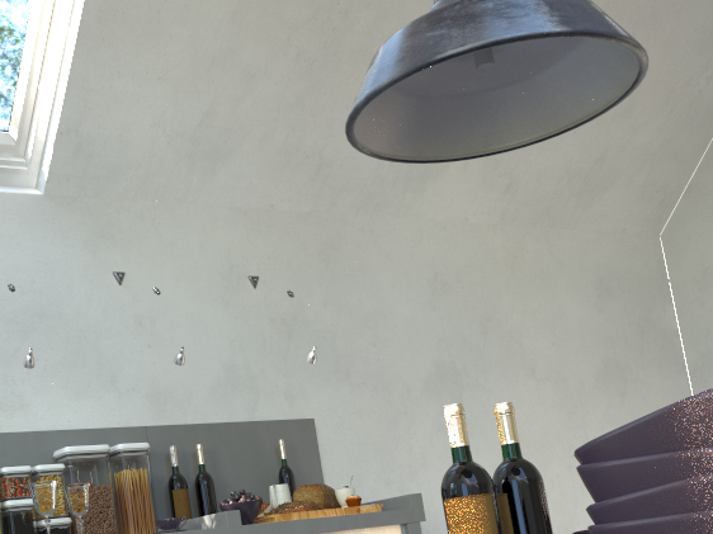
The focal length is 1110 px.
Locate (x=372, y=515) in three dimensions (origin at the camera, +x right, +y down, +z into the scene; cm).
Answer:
(5, 85, 379)

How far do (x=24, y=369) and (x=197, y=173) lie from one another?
3.55ft

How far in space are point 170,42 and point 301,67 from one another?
1.90ft

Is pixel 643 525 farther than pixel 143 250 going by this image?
No

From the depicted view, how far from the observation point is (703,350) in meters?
5.95

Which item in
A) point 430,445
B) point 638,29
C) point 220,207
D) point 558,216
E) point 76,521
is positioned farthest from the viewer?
point 558,216

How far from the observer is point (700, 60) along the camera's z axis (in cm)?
563

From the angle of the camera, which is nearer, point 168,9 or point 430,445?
point 168,9

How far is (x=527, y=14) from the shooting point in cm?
154

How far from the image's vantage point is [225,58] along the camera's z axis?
13.7 ft

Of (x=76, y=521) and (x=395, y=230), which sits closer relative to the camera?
(x=76, y=521)

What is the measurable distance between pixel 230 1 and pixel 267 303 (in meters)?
1.16

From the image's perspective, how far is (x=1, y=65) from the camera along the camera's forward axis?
153 inches

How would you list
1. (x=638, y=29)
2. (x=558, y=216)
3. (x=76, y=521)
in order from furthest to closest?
(x=558, y=216) → (x=638, y=29) → (x=76, y=521)

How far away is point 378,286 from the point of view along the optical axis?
16.1 feet

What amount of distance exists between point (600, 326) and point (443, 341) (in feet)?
3.42

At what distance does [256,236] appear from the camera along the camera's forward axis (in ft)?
15.0

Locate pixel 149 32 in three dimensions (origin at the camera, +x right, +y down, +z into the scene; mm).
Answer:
(-719, -818, 3966)

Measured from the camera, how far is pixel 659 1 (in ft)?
17.3

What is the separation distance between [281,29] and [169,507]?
182 centimetres

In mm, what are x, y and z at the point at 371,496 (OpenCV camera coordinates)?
(56, 937, 4529)

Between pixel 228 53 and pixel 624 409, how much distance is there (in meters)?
2.71

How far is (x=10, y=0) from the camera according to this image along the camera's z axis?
3.80 meters
